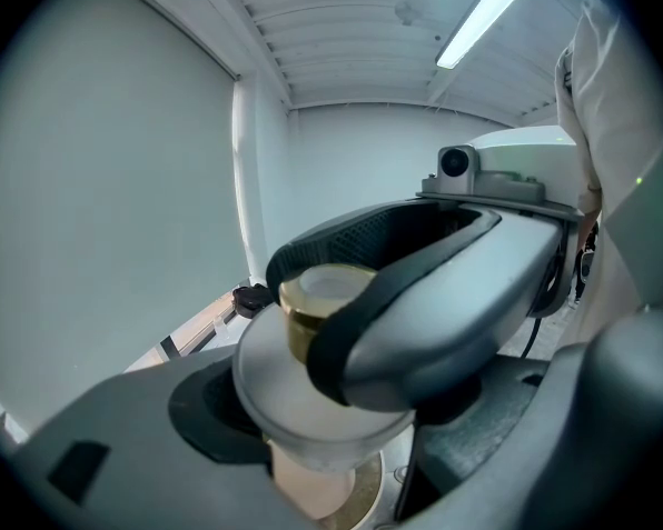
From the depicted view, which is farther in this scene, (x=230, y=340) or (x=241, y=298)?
(x=241, y=298)

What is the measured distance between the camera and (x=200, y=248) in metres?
0.893

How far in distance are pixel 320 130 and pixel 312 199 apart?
1.000 metres

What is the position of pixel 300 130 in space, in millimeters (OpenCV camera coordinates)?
(-418, -1876, 1911)

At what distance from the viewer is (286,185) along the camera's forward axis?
1.881m

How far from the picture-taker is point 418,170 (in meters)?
2.032

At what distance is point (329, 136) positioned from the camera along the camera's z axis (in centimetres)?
193.6

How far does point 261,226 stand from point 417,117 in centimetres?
263.7

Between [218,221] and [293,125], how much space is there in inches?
74.06

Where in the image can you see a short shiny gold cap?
(318, 297)

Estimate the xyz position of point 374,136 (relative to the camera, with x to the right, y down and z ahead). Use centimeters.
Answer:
(60.7, -177.3, 191.6)

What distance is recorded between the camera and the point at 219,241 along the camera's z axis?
107.2 cm

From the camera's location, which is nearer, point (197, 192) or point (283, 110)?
point (197, 192)

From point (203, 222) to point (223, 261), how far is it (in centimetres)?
32.6

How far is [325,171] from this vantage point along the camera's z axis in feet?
6.868

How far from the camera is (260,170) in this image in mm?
1257

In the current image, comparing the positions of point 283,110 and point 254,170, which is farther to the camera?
point 283,110

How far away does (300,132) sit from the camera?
1.921m
